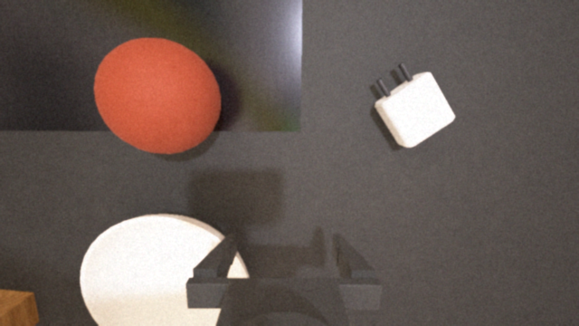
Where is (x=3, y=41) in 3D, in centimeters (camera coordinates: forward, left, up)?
(19.4, 22.8, 9.7)

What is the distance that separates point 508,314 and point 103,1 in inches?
18.24

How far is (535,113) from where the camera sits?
7.84 inches

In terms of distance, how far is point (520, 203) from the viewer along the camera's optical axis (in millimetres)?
218

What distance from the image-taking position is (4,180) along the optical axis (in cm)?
22.3

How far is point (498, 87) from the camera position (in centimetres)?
19.5

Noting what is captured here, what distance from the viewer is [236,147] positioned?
21.1 cm

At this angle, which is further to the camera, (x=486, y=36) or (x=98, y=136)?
(x=98, y=136)

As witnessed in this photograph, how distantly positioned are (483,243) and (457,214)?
4.1 centimetres

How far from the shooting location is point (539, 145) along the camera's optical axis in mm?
205

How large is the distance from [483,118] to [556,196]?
0.340ft

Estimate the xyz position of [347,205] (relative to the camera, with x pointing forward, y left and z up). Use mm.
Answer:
(222, -53, -38)

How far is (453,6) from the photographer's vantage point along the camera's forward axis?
0.182 meters

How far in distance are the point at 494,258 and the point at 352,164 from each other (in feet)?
0.553

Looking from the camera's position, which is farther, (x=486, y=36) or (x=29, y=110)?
(x=29, y=110)

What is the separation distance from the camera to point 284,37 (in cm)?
18.9
